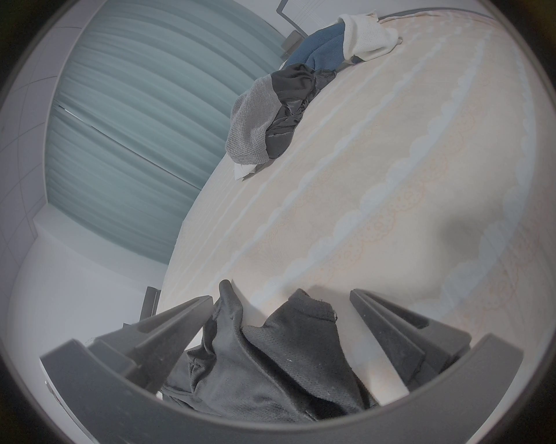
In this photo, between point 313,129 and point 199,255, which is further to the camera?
point 199,255

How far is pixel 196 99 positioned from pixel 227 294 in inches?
58.34

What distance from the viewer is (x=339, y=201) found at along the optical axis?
124 millimetres

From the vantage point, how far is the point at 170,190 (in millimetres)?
1418

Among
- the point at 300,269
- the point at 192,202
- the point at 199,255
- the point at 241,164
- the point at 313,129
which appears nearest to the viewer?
the point at 300,269

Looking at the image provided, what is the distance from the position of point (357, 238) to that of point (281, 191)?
12.6 cm

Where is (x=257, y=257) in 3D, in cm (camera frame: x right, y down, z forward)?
(-2.4, 4.2, 17.6)

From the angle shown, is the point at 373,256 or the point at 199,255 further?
the point at 199,255

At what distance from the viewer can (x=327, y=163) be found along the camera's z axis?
15.4cm

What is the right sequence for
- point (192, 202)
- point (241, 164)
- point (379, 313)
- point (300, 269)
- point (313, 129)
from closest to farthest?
point (379, 313) → point (300, 269) → point (313, 129) → point (241, 164) → point (192, 202)

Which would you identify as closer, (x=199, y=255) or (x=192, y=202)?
(x=199, y=255)

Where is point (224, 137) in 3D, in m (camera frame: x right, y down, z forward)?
(-0.481, -0.770, 1.209)

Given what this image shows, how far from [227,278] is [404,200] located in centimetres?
22.9

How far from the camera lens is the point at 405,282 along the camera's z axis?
6.4cm

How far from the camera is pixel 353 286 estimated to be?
86 millimetres

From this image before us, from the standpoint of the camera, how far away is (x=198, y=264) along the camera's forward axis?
1.180 feet

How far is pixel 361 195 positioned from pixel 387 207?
0.02m

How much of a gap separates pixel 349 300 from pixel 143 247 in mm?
2830

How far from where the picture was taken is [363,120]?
5.40 inches

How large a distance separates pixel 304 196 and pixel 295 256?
6.7cm

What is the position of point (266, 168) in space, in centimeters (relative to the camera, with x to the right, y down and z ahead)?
(-2.2, -10.4, 27.9)

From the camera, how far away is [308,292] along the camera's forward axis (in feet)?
0.36

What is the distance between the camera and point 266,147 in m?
0.25
